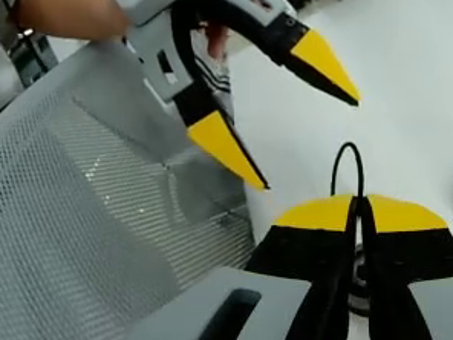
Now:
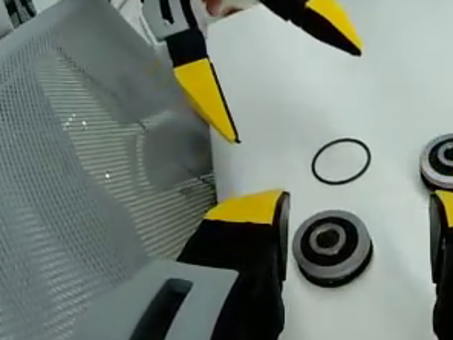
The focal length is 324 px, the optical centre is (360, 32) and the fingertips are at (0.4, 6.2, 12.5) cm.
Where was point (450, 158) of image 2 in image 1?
out of view
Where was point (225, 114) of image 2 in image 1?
[248, 164]
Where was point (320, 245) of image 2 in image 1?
[359, 277]
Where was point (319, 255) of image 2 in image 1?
[358, 286]
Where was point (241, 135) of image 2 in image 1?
[269, 181]
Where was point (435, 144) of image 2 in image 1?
out of view
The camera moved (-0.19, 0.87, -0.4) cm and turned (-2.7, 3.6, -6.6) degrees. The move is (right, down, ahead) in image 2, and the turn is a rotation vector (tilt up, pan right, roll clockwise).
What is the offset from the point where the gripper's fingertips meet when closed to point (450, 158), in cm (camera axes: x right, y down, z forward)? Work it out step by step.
Match in image 1: out of view, so can't triangulate
Depth by eye: about 17.6 cm
Right of the camera: about 5.4 cm
Down from the camera: about 7.4 cm
From the fingertips = (right, down, depth) - fingertips = (5.4, 7.4, 17.6) - (0.4, 6.2, 12.5) = (5.0, 1.2, 5.1) cm
Would the fingertips close on that exact spot? no
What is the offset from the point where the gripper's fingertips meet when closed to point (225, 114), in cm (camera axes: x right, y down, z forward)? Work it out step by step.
Match in image 1: (248, 164)
Lens distortion: too large to triangulate
Depth by eye: about 15.6 cm
Right of the camera: about -7.0 cm
Down from the camera: about 4.3 cm
From the fingertips = (right, down, depth) - fingertips = (-7.0, 4.3, 15.6) - (0.4, 6.2, 12.5) = (-7.4, -1.9, 3.1) cm
Would the fingertips close on that exact spot? no
